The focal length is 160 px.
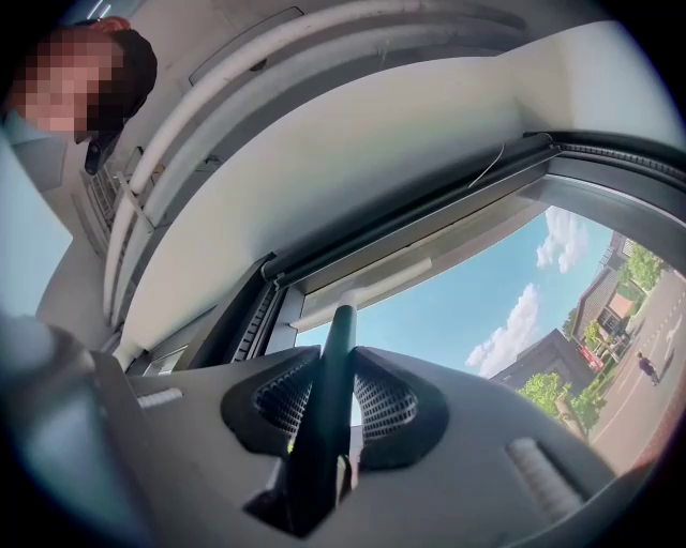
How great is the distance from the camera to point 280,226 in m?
0.373

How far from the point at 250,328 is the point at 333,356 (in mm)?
171

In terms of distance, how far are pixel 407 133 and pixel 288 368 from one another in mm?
432

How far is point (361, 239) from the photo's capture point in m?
0.259

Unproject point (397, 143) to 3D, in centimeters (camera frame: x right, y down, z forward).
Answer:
(11.5, -27.4, 28.4)

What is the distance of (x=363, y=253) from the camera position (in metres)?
0.295

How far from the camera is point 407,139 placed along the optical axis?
10.95 inches

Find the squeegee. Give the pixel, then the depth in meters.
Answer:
(328, 412), 0.073 meters

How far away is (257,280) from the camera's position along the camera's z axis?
30.0 centimetres

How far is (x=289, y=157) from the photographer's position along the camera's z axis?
297 mm

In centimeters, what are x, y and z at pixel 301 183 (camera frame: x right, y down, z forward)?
(-9.1, -19.6, 32.6)

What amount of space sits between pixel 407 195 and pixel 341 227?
12.8 centimetres

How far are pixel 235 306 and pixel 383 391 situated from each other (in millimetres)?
247

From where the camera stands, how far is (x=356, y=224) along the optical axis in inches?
10.77

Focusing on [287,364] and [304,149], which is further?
[304,149]

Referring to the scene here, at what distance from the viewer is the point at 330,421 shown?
0.068 meters

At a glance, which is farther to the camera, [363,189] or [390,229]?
[363,189]

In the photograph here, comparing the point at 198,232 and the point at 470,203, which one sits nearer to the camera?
the point at 470,203
